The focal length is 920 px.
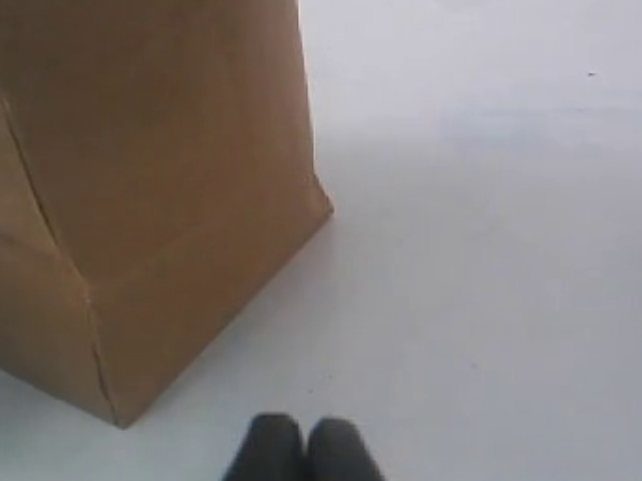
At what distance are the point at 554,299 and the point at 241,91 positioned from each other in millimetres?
150

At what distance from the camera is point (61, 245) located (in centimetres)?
28.8

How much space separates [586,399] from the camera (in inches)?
13.00

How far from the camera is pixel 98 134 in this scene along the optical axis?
28.0 centimetres

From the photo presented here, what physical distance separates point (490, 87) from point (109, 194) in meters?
0.270

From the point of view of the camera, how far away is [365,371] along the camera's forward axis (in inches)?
13.91

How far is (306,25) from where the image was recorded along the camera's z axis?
1.930 feet

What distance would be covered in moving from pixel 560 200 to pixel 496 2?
0.204m

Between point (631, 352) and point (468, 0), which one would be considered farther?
point (468, 0)

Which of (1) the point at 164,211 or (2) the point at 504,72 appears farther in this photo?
(2) the point at 504,72

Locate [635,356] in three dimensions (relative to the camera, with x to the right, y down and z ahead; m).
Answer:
(0.115, 0.042, 0.343)

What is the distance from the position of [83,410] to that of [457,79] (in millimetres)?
277

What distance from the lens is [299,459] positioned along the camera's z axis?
10.3 cm

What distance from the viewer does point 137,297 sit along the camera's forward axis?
0.325m

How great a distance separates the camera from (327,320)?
1.238 ft

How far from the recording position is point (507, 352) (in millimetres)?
352

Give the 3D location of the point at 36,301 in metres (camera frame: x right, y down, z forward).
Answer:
(-0.099, 0.021, 0.320)

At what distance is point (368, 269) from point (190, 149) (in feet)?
0.374

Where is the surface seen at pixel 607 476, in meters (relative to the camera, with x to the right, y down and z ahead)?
(0.093, 0.077, 0.305)

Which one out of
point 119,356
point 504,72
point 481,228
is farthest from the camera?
point 504,72

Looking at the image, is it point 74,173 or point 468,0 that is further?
point 468,0

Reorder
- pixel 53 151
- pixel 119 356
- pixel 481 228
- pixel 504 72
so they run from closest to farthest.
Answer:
pixel 53 151 → pixel 119 356 → pixel 481 228 → pixel 504 72

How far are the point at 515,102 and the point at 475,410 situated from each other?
0.685 ft
